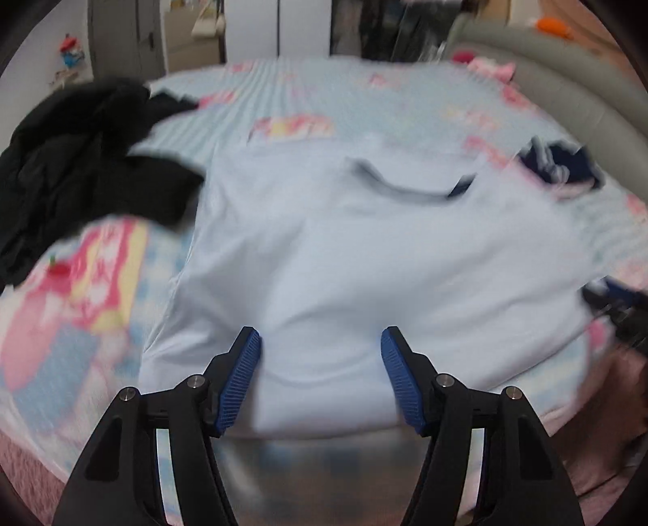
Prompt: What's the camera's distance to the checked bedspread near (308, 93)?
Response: 48.4 cm.

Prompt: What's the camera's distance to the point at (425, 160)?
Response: 26.9 cm.

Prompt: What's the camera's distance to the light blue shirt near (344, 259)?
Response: 12.9 cm.

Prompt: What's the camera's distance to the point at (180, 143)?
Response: 29.4 cm.

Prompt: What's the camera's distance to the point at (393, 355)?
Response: 9.3 cm.

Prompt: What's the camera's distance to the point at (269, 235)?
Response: 13.6 cm.

